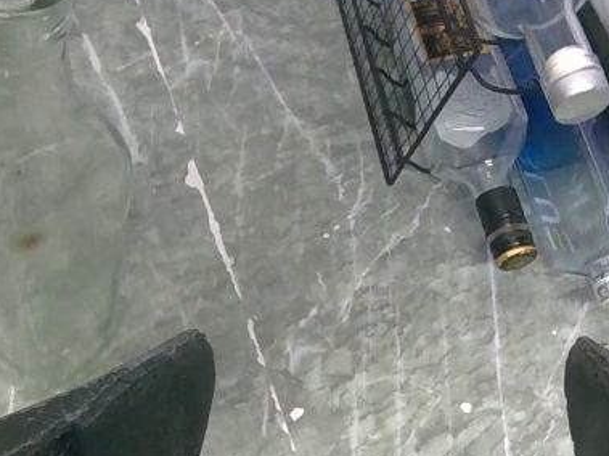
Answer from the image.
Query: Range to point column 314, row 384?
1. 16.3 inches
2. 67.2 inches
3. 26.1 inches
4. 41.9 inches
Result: 1.
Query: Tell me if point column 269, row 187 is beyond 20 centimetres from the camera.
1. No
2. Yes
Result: 2.
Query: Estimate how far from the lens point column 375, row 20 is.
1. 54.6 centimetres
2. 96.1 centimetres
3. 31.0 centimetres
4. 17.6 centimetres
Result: 1.
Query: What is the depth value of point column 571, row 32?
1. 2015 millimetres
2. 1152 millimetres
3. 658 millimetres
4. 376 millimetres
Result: 4.
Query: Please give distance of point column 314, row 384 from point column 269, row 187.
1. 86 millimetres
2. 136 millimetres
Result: 2.
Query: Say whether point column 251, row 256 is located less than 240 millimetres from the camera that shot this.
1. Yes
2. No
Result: 2.
